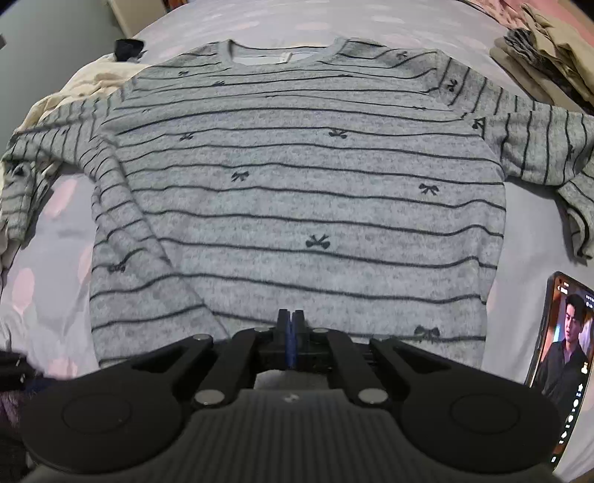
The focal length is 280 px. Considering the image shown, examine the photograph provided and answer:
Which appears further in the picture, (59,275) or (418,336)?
(59,275)

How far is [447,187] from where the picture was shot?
7.79 inches

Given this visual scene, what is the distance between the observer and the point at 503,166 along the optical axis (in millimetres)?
203

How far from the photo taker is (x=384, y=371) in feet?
0.231

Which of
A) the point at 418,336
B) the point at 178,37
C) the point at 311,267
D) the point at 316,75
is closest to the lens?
the point at 418,336

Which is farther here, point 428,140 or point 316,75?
point 316,75

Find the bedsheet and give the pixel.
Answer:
(48, 260)

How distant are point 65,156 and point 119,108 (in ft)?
0.399

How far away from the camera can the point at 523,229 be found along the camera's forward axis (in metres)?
0.173

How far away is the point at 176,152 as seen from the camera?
0.258 m

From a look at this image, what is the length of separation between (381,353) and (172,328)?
149mm

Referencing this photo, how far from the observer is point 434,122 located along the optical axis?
0.786 ft

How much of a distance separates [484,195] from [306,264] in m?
0.161

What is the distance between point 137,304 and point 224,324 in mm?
74

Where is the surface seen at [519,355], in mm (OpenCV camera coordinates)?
(152, 72, 132)

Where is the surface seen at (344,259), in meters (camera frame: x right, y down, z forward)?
(0.033, 0.006, 0.184)

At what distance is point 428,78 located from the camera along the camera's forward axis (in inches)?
11.17

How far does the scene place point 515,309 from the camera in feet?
0.483

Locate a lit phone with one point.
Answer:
[560,367]
